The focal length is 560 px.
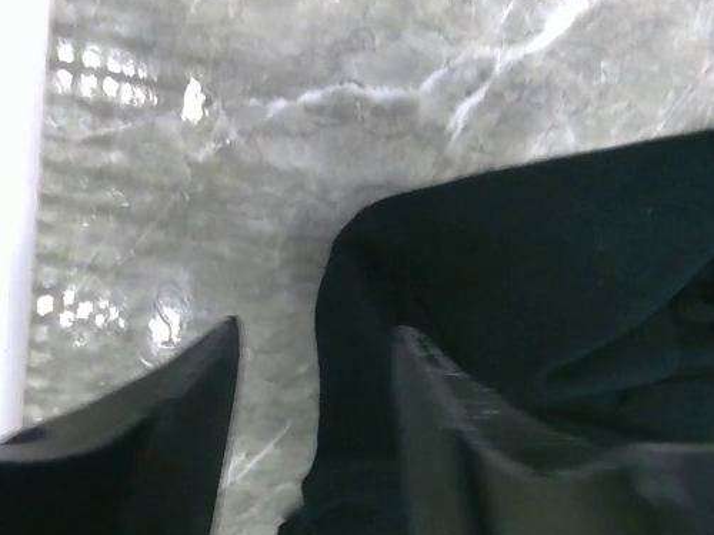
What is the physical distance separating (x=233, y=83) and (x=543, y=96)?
0.11 metres

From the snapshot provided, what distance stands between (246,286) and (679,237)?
153 mm

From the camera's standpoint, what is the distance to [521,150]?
20.5 cm

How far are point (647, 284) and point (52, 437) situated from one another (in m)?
0.19

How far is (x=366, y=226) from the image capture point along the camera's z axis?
198mm

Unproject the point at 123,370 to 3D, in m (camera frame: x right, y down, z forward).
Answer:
(-0.084, 0.037, 0.198)

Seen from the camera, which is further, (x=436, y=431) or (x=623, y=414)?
(x=623, y=414)

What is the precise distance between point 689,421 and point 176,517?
0.20m

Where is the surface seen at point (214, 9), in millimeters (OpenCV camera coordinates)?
(-44, -81, 173)

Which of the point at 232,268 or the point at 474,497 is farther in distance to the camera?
the point at 232,268

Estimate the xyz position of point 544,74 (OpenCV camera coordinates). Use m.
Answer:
(0.066, -0.068, 0.199)

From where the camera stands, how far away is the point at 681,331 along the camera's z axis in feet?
0.67

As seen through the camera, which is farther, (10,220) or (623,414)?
(623,414)

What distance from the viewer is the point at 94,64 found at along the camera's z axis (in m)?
0.17

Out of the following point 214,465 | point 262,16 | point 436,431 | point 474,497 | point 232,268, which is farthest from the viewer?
point 232,268

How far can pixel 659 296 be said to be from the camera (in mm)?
195

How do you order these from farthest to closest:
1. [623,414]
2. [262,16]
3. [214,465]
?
1. [623,414]
2. [262,16]
3. [214,465]

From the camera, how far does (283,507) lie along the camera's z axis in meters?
0.23

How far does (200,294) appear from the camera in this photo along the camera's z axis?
196 mm

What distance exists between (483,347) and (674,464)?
0.546 feet

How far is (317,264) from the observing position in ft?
0.66

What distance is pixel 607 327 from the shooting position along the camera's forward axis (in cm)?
19.5

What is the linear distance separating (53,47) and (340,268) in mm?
114
